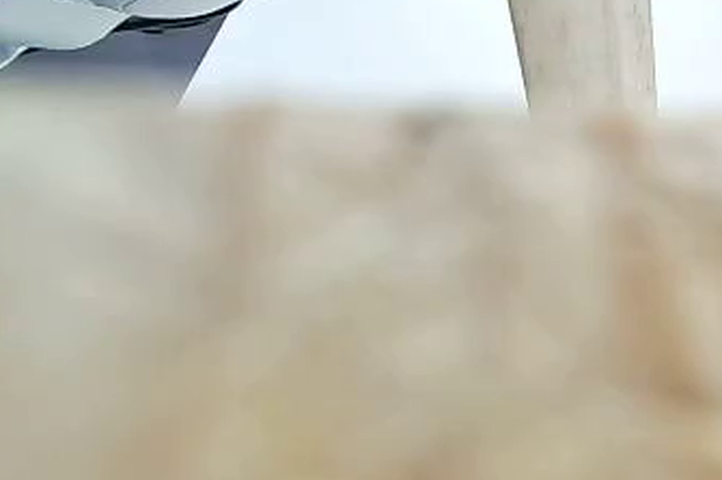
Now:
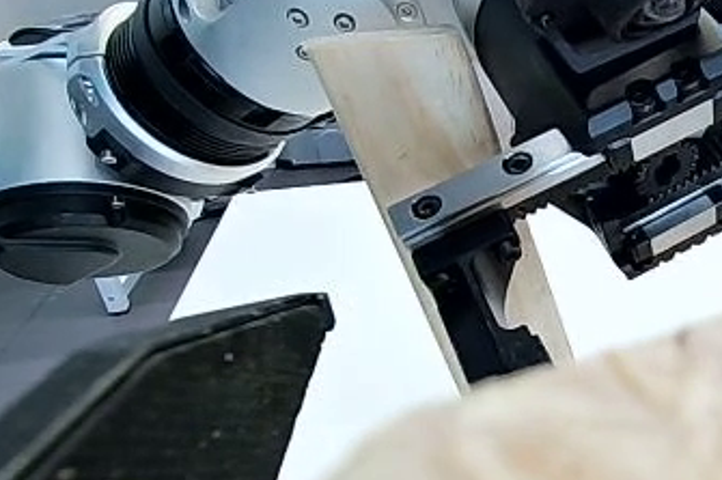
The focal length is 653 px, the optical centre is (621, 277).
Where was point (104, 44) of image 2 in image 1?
out of view
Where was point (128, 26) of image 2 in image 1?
out of view
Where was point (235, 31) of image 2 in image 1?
out of view
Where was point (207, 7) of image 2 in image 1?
out of view
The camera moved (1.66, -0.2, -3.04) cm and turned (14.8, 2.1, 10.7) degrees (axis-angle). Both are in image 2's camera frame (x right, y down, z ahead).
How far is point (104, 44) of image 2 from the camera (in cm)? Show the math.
In image 1: out of view, so can't triangulate
Depth by eye ~ 21.5 cm
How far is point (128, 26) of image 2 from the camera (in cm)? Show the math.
In image 1: out of view, so can't triangulate
Depth by eye ~ 21.2 cm
